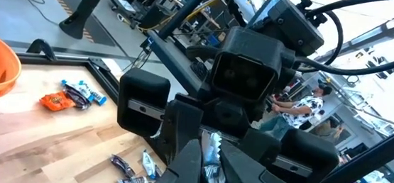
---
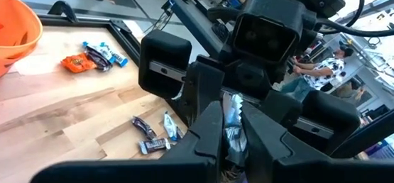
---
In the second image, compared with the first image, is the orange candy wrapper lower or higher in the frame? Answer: higher
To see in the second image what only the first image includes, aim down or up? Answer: up
